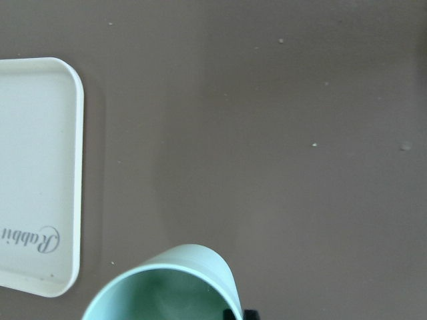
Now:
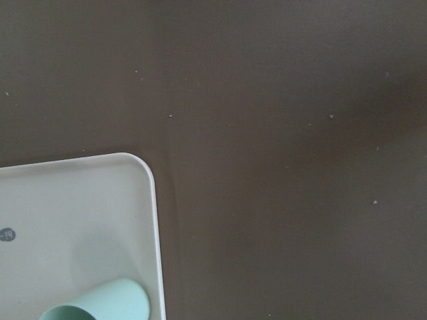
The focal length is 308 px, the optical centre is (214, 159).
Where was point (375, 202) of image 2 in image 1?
[314, 144]
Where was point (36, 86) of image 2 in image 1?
out of view
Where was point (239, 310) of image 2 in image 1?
[153, 246]
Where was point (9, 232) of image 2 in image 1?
out of view
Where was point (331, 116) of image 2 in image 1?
[280, 40]
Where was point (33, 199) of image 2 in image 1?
out of view
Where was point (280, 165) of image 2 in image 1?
[218, 91]
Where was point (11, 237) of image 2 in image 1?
out of view
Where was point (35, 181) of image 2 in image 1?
out of view
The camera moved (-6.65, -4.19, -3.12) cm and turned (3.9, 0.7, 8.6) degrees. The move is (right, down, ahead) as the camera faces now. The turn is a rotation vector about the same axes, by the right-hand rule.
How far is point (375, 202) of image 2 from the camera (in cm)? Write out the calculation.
Same point in image 1: (314, 144)
Lens distortion: small
Corrected for the turn = (314, 144) rotated by (-3.9, -0.7, -8.6) degrees = (308, 151)
Disparity in x = 308 - 375 = -67 px
Pixels from centre = 308 - 214 = 94 px
Depth = (focal length × move right - pixels from centre × move ahead) / disparity = (308 × (-6.65) - 94 × (-3.12)) / (-67) = (-2048.2 - (-293.28)) / (-67) = -1754.92 / (-67) = 26.2 cm
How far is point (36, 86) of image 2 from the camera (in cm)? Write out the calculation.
Same point in image 1: out of view, so can't triangulate
Estimated depth ≈ 35.3 cm
